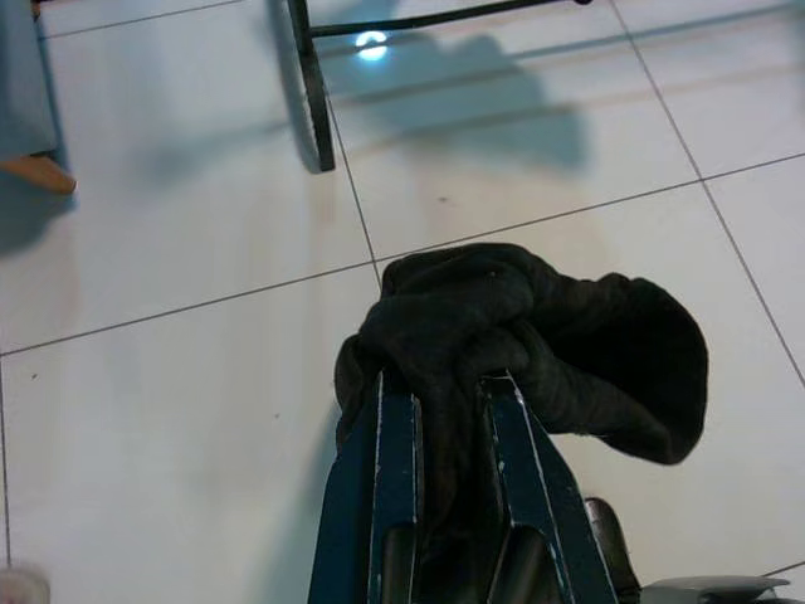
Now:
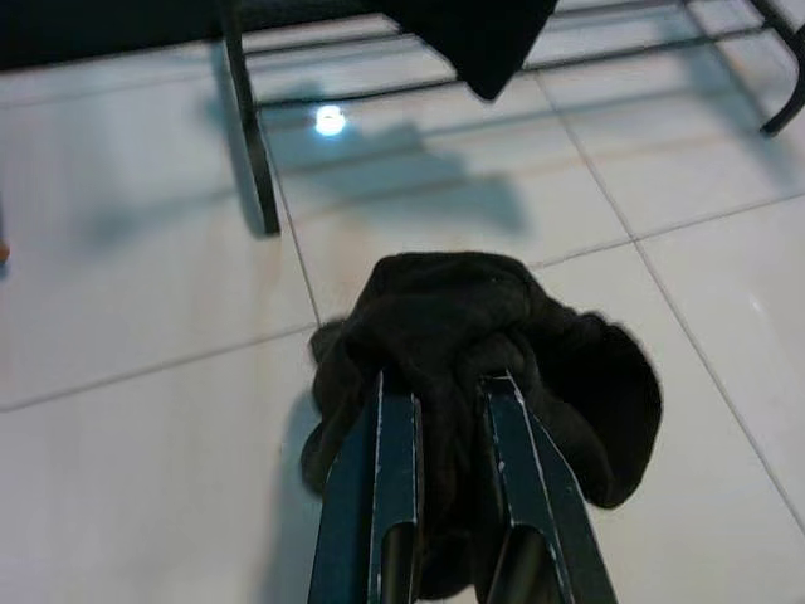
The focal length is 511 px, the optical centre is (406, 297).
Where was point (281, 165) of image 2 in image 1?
[337, 96]
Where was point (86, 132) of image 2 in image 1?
[139, 62]
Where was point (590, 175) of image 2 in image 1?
[661, 108]
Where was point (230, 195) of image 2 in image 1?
[284, 128]
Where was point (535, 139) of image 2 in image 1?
[602, 67]
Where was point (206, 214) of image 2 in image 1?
[261, 148]
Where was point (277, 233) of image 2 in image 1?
[332, 169]
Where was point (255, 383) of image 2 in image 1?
[313, 318]
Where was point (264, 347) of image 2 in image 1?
[320, 284]
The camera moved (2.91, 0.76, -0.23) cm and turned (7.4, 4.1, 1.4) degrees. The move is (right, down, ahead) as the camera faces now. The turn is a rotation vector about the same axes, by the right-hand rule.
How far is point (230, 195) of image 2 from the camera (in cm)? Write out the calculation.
In image 1: (284, 128)
Lens distortion: small
Corrected for the turn = (284, 128) rotated by (-7.4, -4.1, -1.4) degrees = (246, 199)
Disparity in x = 246 - 230 = 16 px
Pixels from centre = 246 - 406 = -160 px
Depth = (focal length × move right - pixels from centre × move ahead) / disparity = (511 × 2.91 - (-160) × (-0.23)) / 16 = (1487.01 - 36.8) / 16 = 1450.21 / 16 = 90.6 cm
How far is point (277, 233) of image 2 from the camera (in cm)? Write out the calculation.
In image 1: (332, 169)
Lens distortion: small
Corrected for the turn = (332, 169) rotated by (-7.4, -4.1, -1.4) degrees = (294, 238)
Disparity in x = 294 - 277 = 17 px
Pixels from centre = 294 - 406 = -112 px
Depth = (focal length × move right - pixels from centre × move ahead) / disparity = (511 × 2.91 - (-112) × (-0.23)) / 17 = (1487.01 - 25.76) / 17 = 1461.25 / 17 = 86.0 cm
